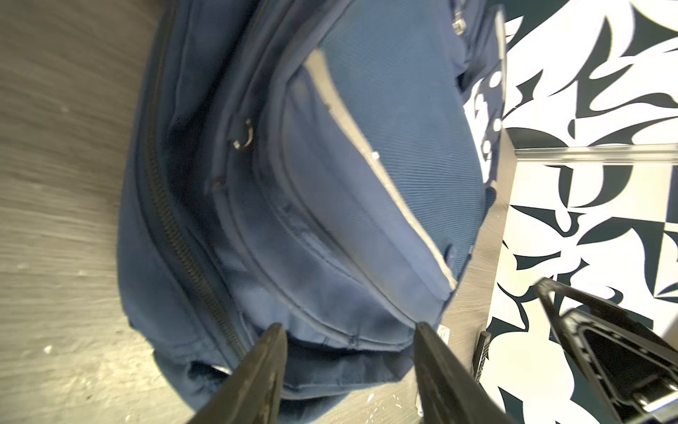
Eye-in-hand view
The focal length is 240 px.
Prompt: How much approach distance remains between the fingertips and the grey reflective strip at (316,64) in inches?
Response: 1.9 inches

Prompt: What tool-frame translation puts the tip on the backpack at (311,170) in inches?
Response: left by 0.5 inches, up by 2.2 inches, forward by 1.3 inches

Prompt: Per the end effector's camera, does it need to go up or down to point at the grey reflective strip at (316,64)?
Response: up

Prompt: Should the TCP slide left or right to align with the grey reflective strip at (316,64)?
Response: left

